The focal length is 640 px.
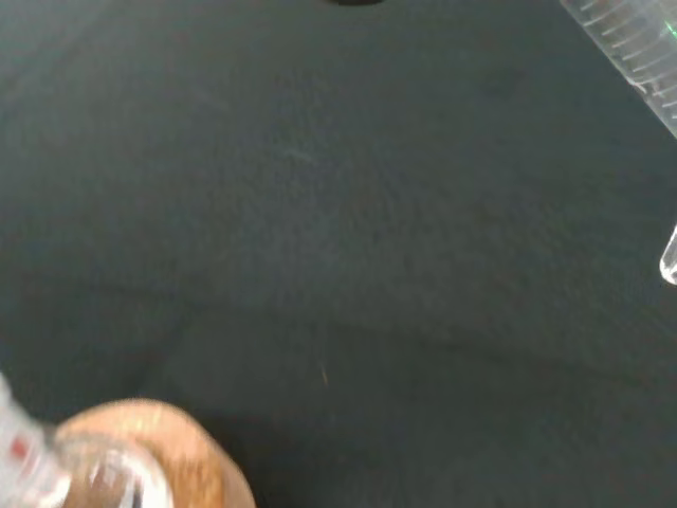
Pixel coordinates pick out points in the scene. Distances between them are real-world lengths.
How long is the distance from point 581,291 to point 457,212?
61mm

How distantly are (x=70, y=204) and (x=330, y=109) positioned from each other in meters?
0.145

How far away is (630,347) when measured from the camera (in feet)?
0.698

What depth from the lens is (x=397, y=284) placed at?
25.2 centimetres

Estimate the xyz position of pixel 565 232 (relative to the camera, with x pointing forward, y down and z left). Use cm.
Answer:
(24.8, -0.9, -8.5)

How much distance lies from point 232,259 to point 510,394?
132 mm

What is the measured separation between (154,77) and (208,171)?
0.378ft

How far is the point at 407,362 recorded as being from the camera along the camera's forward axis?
0.229 metres

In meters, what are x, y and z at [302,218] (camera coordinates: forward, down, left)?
(0.289, -0.016, 0.018)

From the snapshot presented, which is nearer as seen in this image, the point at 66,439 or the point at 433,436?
the point at 66,439

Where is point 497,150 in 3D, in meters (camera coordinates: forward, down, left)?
(0.286, -0.046, -0.069)

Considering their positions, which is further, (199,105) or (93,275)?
(199,105)

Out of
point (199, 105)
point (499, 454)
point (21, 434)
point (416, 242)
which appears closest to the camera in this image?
point (21, 434)

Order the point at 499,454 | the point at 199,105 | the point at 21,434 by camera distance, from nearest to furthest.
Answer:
the point at 21,434
the point at 499,454
the point at 199,105

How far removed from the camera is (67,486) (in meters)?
0.167

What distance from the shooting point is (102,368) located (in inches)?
10.28

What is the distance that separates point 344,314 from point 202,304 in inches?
2.49

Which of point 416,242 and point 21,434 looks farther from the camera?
point 416,242

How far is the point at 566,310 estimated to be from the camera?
22.7 centimetres

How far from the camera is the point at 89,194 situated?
34.3 centimetres

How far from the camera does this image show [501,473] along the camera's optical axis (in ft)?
0.644

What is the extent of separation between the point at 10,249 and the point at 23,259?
0.59 inches

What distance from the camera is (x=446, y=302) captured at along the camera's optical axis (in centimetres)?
24.1
